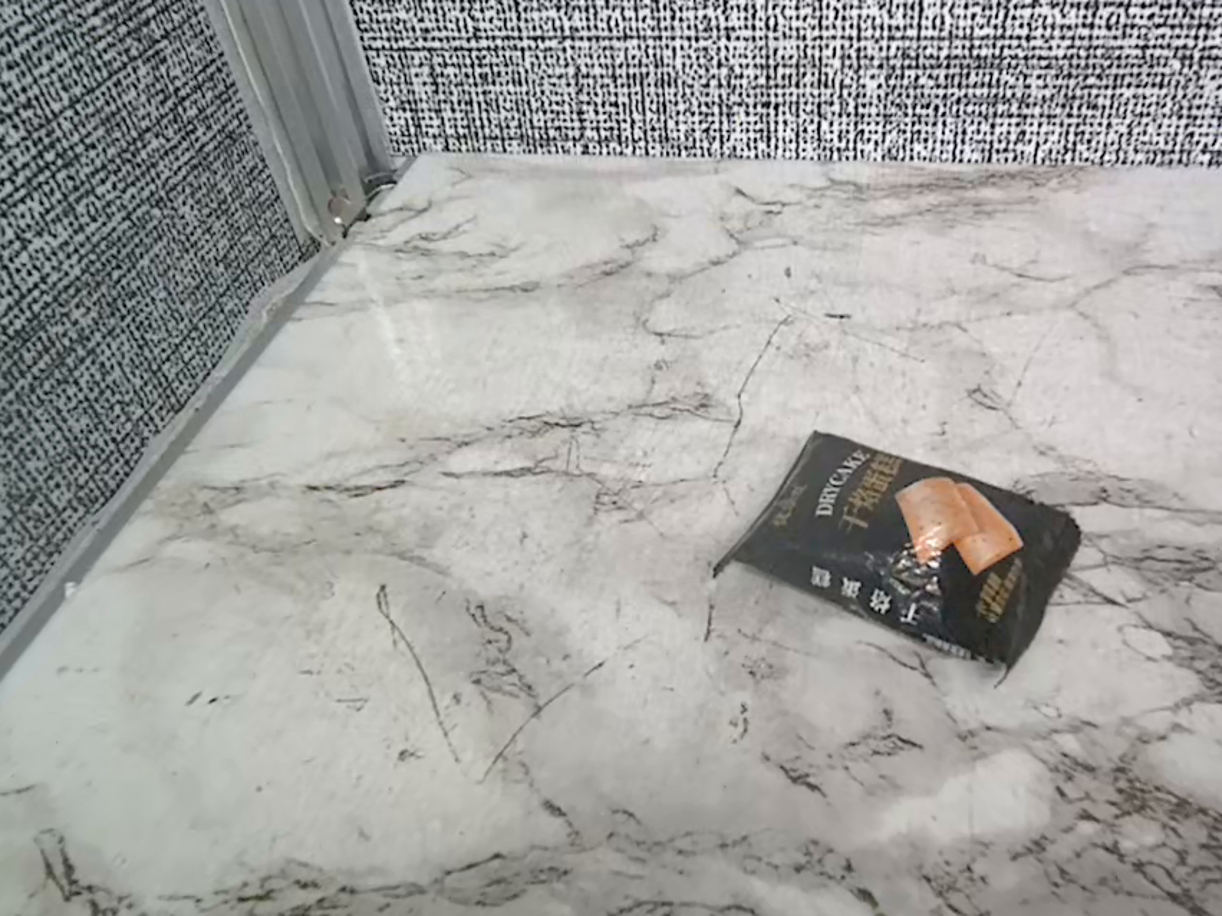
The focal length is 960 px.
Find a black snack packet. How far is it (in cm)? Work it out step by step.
Pixel: (896, 554)
Endpoints: (773, 494), (1049, 595)
Span in the image = sqrt((1049 - 773)^2 + (595 - 494)^2) = 294 px
Real span ≈ 7.0 cm
Distance from the camera = focal length * real span / span in the image = 960 * 7.0 / 294 = 22.9 cm
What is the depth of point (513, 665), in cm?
23.5
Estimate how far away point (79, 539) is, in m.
0.34
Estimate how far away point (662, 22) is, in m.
0.42
